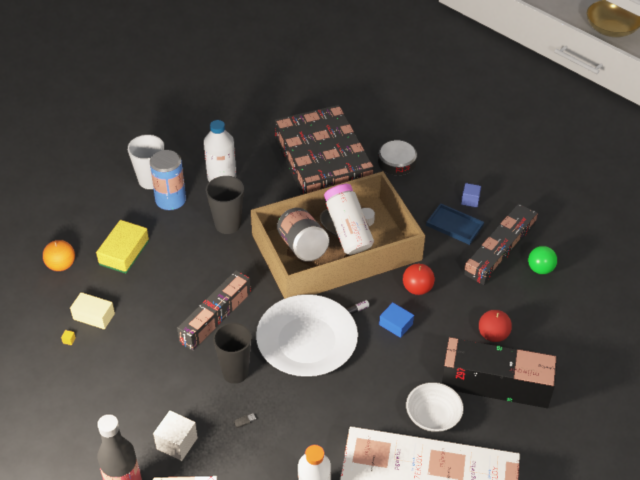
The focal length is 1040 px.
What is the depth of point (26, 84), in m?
2.522
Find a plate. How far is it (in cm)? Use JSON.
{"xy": [306, 335], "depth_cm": 201.5}
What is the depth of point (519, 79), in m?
2.545
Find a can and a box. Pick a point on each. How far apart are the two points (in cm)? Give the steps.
Can: at (303, 234), depth ≈ 203.2 cm
Box: at (500, 372), depth ≈ 187.3 cm
Offset in the image plane ≈ 43.5 cm
Depth offset = 203.2 − 187.3 = 15.9 cm
Straight-line distance = √(offset in the image plane² + depth offset²) = √(43.5² + 15.9²) = 46.3 cm
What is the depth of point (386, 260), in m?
2.104
